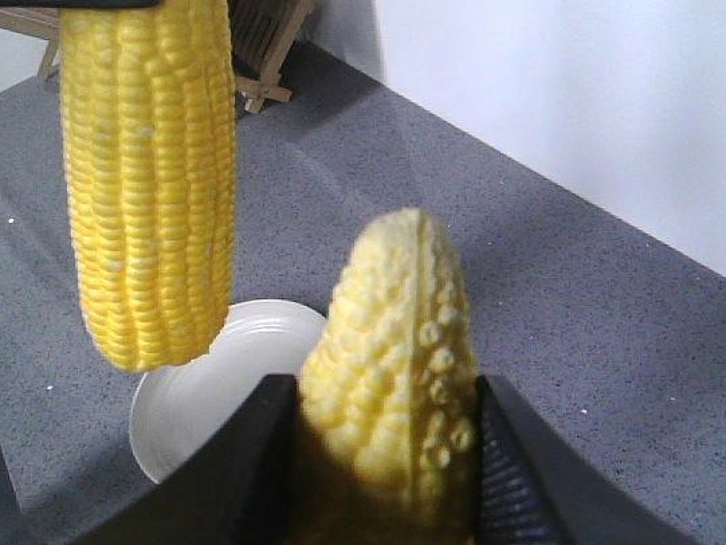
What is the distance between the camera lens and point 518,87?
67.7 cm

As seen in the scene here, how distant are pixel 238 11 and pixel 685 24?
719mm

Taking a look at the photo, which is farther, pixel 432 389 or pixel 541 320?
pixel 541 320

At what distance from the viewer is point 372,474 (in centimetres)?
10.0

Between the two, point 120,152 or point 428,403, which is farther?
point 120,152

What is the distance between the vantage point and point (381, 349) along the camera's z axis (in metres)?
0.105

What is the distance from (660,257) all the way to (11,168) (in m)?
0.888

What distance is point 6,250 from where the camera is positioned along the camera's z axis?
857 mm

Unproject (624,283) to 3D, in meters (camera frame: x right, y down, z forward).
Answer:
(0.237, 0.010, 0.597)

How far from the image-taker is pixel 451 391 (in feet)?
0.343

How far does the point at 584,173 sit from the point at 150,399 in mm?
468

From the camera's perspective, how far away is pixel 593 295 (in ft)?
1.957

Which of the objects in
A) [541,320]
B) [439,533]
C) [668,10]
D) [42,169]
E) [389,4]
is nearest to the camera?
[439,533]

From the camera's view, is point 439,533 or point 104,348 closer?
point 439,533

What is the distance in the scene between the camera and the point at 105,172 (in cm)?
18.4

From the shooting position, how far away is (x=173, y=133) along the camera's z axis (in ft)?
0.598

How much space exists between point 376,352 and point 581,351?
1.618 ft

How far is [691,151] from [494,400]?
1.680ft

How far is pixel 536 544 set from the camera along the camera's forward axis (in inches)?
2.71

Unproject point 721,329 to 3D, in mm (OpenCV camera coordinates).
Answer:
(293, 47, 540)

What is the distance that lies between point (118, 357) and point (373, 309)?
5.43 inches

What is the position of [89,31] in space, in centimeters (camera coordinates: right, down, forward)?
(-7.0, -6.2, 17.3)

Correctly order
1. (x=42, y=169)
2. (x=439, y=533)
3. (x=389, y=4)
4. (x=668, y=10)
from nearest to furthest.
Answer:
(x=439, y=533) → (x=668, y=10) → (x=389, y=4) → (x=42, y=169)
